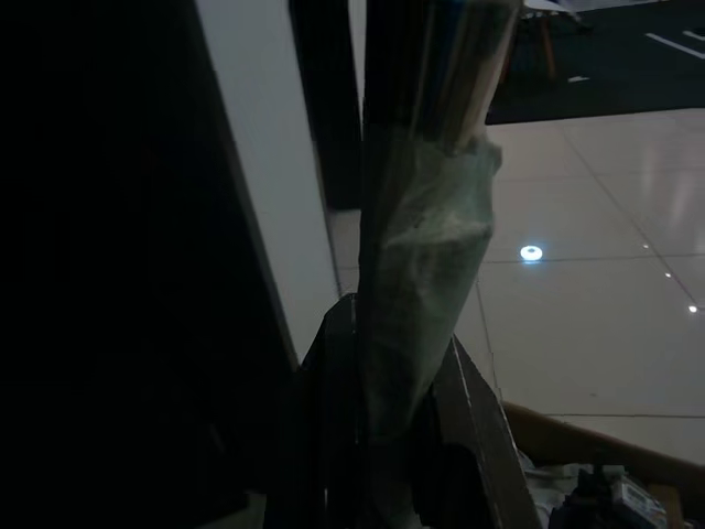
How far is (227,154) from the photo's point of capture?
428 millimetres

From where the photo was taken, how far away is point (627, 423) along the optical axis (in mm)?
828

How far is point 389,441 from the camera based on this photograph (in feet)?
0.233

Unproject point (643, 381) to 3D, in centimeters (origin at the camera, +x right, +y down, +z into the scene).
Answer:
(59.5, 23.5, 88.9)

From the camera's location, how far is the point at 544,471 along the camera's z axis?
0.733 m

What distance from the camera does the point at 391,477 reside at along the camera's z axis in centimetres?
7.2

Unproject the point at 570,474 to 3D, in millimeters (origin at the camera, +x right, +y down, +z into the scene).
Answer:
(360, 345, 722)

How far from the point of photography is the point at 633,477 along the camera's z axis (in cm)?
69.5

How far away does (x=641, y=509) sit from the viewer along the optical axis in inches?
25.00

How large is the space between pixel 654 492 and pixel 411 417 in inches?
33.07

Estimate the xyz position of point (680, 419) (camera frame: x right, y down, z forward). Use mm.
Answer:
(619, 288, 821)

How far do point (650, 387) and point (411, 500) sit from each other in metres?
1.022

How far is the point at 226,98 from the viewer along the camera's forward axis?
41.5 cm

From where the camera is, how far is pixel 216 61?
15.55 inches
